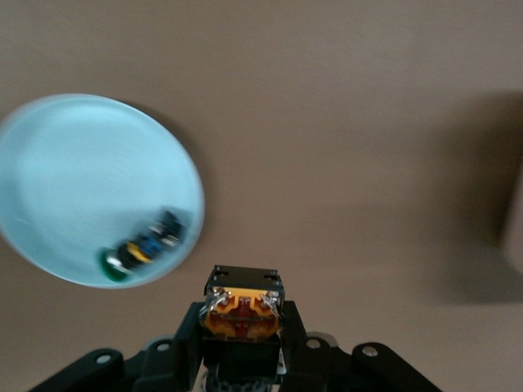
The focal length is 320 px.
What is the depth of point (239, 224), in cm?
32.9
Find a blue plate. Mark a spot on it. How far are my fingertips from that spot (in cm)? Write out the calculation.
Where the fingertips would meet: at (244, 319), depth ≈ 16.4 cm
Blue plate: at (91, 169), depth ≈ 29.4 cm
Forward = object depth - fingertip depth = 29.4 - 16.4 = 13.0 cm
Right of the fingertips ≈ -15.1 cm
Down from the fingertips ≈ -9.0 cm
Total distance = sqrt(forward^2 + right^2 + down^2) = sqrt(13.0^2 + (-15.1)^2 + (-9.0)^2) = 21.9 cm
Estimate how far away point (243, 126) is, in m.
0.296
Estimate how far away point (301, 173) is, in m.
0.317
